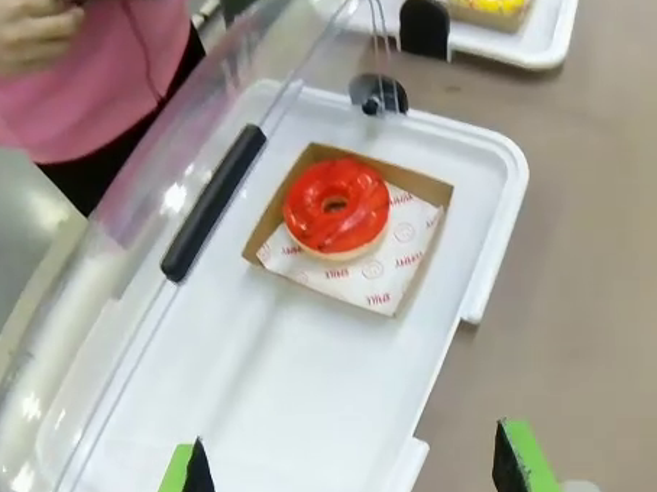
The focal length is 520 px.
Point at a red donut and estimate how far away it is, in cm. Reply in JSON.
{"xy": [336, 204], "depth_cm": 45.6}
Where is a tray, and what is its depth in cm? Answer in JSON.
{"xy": [314, 450], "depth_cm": 38.7}
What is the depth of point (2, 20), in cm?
31.4
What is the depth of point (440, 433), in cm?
38.6
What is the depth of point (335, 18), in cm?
32.5
